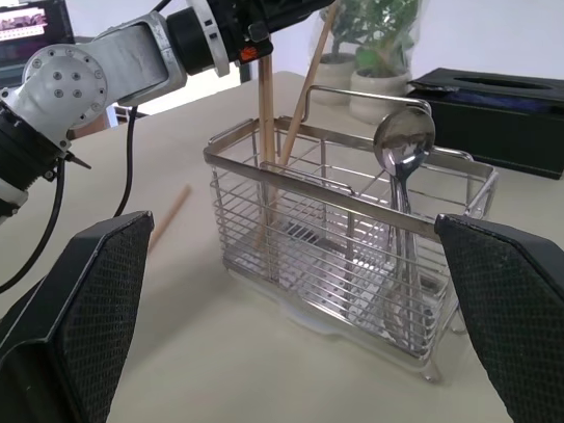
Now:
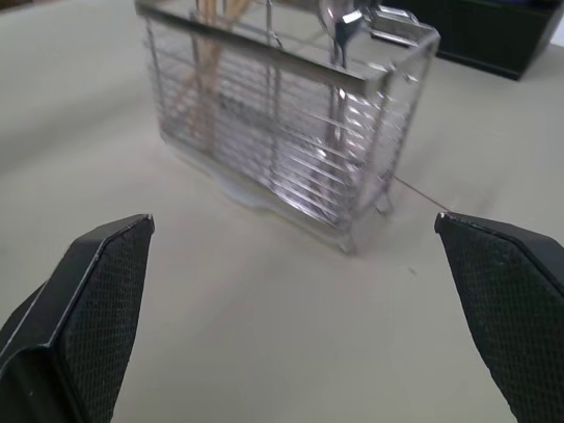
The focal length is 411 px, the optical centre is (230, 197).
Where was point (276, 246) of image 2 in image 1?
[357, 378]
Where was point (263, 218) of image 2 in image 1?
[337, 347]
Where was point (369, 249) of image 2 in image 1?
[453, 378]
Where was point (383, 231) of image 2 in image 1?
[463, 355]
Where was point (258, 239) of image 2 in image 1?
[336, 371]
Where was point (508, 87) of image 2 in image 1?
[551, 187]
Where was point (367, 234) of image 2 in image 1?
[447, 359]
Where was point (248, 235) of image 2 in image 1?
[326, 366]
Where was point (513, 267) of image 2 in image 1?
on the gripper
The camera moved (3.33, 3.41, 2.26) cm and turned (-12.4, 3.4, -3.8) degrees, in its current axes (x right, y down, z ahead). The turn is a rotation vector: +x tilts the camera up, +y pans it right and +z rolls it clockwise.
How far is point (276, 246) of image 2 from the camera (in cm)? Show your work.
In image 1: (357, 378)
Lens distortion: small
Corrected for the turn = (357, 378) rotated by (12.4, -3.4, 3.8) degrees = (315, 284)
Parallax in x = 315 - 276 = 39 px
Pixels from centre = 315 - 230 = 85 px
Depth = (focal length × move right - pixels from centre × move ahead) / parallax = (411 × 3.33 - 85 × 2.26) / 39 = (1368.63 - 192.1) / 39 = 1176.53 / 39 = 30.2 cm
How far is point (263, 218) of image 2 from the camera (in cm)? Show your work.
In image 1: (337, 347)
Lens distortion: small
Corrected for the turn = (337, 347) rotated by (12.4, -3.4, 3.8) degrees = (300, 256)
Parallax in y = 256 - 218 = 38 px
Pixels from centre = 256 - 197 = 59 px
Depth = (focal length × move down - pixels from centre × move ahead) / parallax = (411 × 3.41 - 59 × 2.26) / 38 = (1401.51 - 133.34) / 38 = 1268.17 / 38 = 33.4 cm
